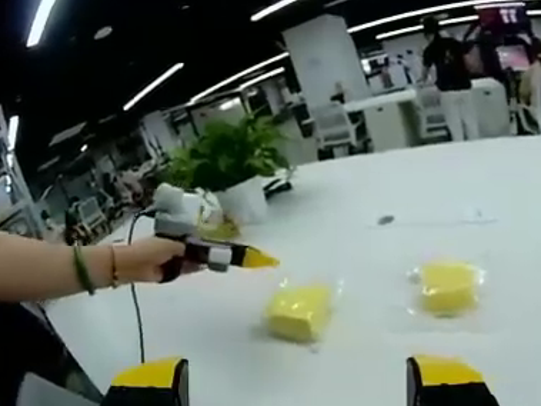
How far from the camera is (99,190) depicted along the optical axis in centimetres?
519.5

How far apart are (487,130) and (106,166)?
597.7cm

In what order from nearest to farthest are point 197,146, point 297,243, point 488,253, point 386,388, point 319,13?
point 386,388 → point 488,253 → point 297,243 → point 197,146 → point 319,13

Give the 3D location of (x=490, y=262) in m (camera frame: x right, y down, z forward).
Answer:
(0.341, 0.086, 0.373)

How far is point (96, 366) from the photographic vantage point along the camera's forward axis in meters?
0.492

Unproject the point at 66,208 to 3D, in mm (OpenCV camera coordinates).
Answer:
(-4005, 4, 4937)

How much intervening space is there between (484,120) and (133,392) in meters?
3.193

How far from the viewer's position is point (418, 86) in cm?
263.4

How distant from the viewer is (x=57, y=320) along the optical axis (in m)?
0.784

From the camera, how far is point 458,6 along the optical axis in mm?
4084

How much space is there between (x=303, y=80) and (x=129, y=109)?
10.888 ft

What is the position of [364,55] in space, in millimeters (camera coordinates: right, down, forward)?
(1755, -2919, 5181)

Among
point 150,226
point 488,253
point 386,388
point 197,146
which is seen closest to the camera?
point 386,388

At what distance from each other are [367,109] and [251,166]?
2.566 m

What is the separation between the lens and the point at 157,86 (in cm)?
510.4

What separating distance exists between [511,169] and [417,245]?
418 mm

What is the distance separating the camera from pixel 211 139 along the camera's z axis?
83.7 centimetres

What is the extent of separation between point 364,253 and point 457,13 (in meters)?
6.295

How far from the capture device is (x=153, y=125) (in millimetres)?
5275

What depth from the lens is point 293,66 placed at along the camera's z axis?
5292mm

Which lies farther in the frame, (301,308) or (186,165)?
(186,165)

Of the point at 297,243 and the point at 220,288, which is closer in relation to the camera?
the point at 220,288
